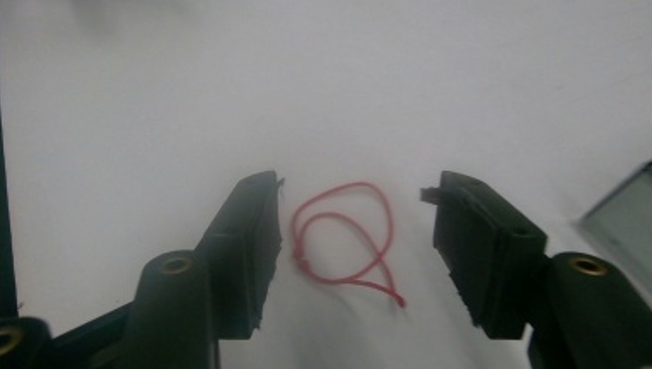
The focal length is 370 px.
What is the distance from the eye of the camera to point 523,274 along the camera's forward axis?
0.243 ft

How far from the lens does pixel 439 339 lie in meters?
0.14

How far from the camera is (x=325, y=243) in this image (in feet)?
0.51

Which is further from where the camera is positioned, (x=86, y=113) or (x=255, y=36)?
(x=255, y=36)

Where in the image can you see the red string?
[343,241]

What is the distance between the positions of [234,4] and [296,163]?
0.15 meters

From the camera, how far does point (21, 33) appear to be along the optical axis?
0.22 m

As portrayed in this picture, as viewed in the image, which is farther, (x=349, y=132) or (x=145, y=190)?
(x=349, y=132)

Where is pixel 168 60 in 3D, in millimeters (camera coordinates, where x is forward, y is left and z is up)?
(219, 93, 73)

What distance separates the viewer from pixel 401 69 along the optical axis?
9.39 inches

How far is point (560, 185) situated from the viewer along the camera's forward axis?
0.628 feet

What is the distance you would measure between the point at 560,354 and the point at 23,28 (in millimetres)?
300

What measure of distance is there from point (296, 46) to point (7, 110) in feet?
0.52

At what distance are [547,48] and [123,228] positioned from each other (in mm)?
302

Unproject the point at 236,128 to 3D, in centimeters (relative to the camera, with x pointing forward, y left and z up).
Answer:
(19.1, 4.6, 2.8)

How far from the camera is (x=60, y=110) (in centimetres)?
18.7

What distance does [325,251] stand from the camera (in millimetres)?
153
